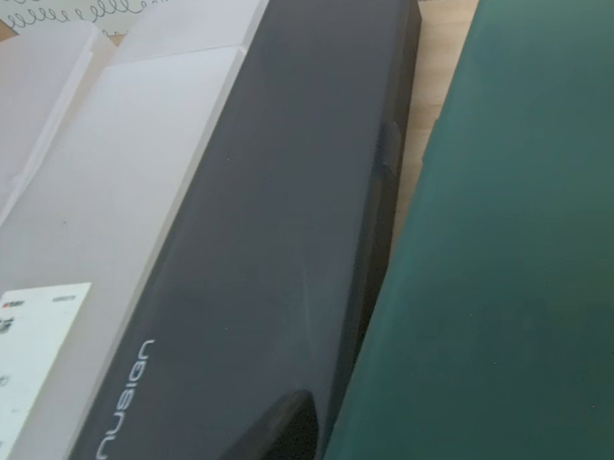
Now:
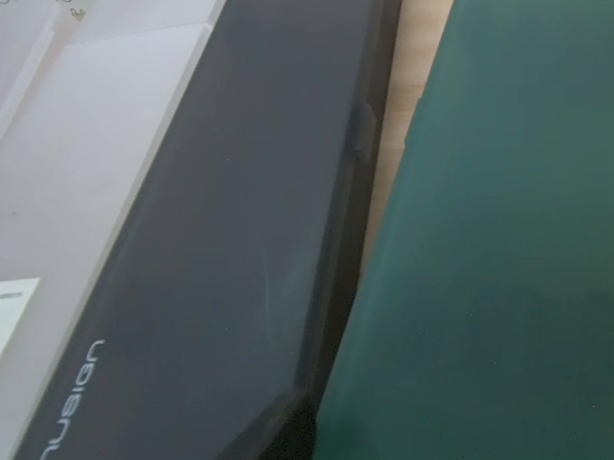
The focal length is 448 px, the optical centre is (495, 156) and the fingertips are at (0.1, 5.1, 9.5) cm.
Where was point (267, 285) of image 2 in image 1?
[305, 291]
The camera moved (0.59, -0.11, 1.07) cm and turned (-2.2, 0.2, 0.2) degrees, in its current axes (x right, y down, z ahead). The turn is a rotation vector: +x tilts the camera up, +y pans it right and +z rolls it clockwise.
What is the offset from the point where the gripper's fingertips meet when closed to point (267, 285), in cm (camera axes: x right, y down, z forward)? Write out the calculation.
In image 1: (305, 291)
Lens distortion: small
Corrected for the turn = (305, 291) rotated by (2.2, -0.2, -0.2) degrees = (306, 273)
Parallax in x = 306 - 267 = 39 px
Pixels from centre = 306 - 495 = -189 px
Depth = (focal length · move right - pixels from centre · move ahead) / parallax = (448 · 0.59 - (-189) · 1.07) / 39 = (264.32 - (-202.23)) / 39 = 466.55 / 39 = 12.0 cm
Right of the camera ≈ -6.2 cm
Down from the camera ≈ 3.2 cm
From the fingertips = (right, down, depth) - fingertips = (-6.2, 3.2, 12.0) - (0.1, 5.1, 9.5) = (-6.3, -1.9, 2.5) cm
If I closed now, would that point be between the fingertips? no
